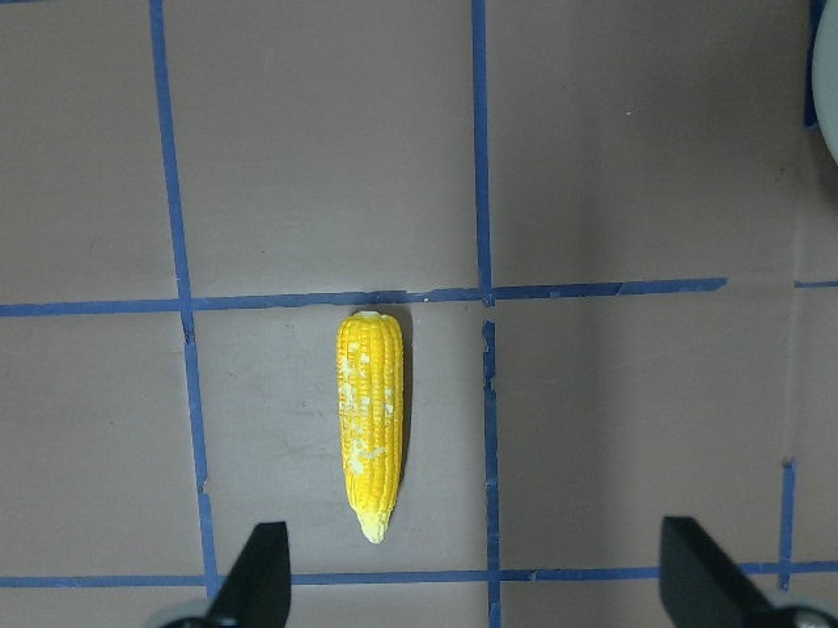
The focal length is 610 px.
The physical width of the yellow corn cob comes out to 4.6 cm.
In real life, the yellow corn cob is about 18.1 cm long.
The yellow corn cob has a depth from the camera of 43.4 cm.
